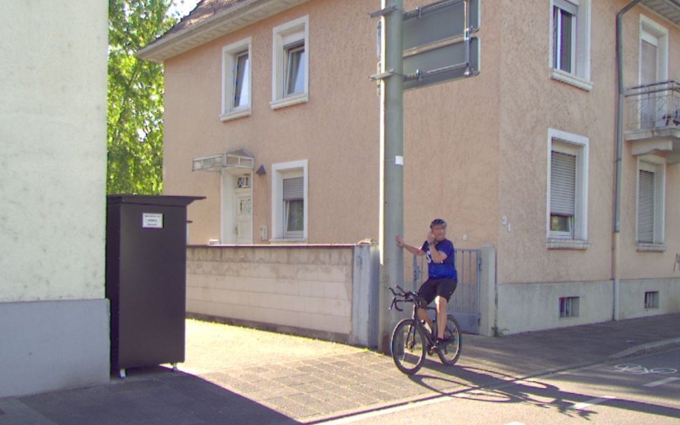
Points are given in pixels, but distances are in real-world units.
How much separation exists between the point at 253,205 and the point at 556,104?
300 inches

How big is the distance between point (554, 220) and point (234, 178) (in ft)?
28.0

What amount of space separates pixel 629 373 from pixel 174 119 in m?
14.9

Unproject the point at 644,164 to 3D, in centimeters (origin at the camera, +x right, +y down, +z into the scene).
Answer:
(716, -108, 1699)

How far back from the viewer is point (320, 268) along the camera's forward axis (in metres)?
10.7

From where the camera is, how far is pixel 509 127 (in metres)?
12.7

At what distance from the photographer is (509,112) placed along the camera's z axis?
12752 mm

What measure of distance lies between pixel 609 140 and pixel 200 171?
413 inches

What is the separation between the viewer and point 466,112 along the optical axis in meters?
13.1

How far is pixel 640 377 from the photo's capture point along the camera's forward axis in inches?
351

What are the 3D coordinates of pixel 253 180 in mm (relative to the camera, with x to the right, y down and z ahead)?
(-2285, -799, 17529)

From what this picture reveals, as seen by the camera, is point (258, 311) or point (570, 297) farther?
point (570, 297)

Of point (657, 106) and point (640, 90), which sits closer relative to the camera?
point (640, 90)

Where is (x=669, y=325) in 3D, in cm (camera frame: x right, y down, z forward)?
(670, 224, 1453)

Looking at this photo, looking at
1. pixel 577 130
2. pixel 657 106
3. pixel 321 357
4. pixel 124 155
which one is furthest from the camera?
pixel 124 155

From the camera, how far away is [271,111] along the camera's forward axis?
17104 mm

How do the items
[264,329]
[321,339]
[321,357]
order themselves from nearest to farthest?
[321,357] → [321,339] → [264,329]

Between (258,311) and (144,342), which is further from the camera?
(258,311)

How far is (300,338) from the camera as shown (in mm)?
10416

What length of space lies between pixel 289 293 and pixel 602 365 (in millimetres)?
4772

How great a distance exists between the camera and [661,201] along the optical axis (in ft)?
58.9

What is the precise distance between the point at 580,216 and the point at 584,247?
0.66 metres

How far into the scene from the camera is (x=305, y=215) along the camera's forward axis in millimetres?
15981
